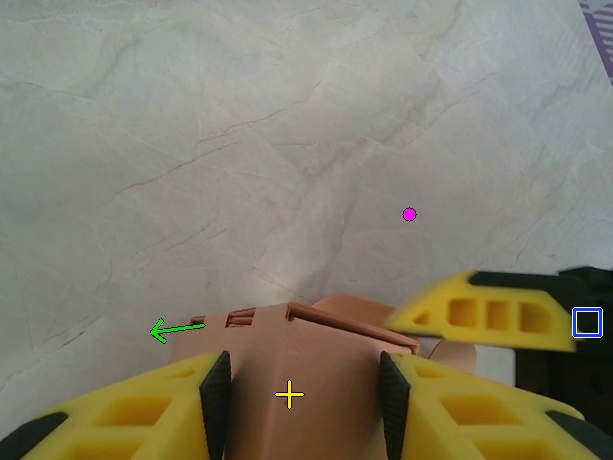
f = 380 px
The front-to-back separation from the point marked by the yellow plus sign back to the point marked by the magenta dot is 164 millimetres.
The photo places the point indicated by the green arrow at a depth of 159 millimetres.
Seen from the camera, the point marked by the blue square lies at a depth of 127 millimetres.
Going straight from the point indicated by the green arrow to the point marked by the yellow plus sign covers 99 millimetres.
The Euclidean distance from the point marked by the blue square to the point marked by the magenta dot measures 127 millimetres.
